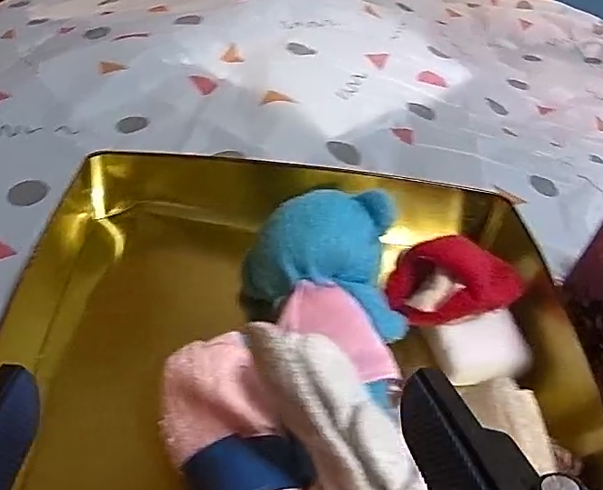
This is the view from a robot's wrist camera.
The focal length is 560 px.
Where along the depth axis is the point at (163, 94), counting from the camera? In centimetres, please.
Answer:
48.7 centimetres
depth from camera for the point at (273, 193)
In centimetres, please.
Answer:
35.6 centimetres
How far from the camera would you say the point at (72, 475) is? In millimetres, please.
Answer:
221 millimetres
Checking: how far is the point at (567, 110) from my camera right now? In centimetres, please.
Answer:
66.2 centimetres
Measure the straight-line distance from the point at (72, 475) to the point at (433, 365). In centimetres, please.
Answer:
19.6 centimetres
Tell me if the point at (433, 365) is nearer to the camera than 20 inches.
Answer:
Yep
